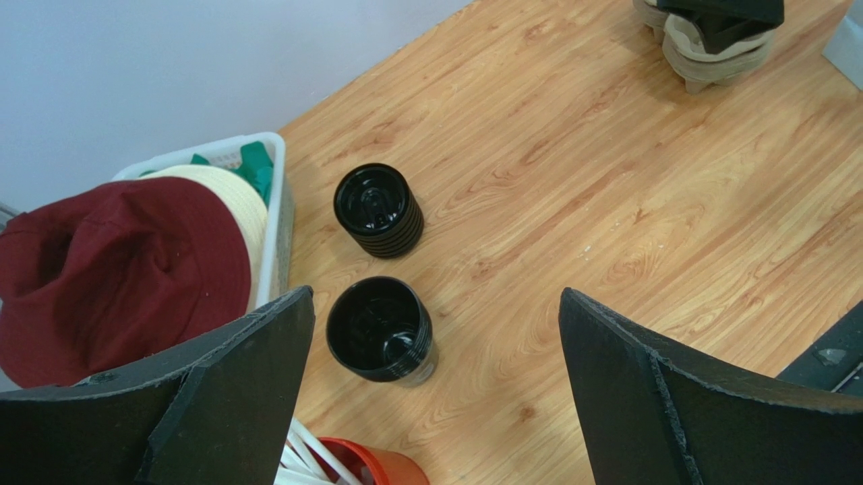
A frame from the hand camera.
Relative to the end effector, the maroon hat at (127, 275) falls on the left.
The approach depth from the fingertips to the maroon hat at (127, 275) is about 148 mm.
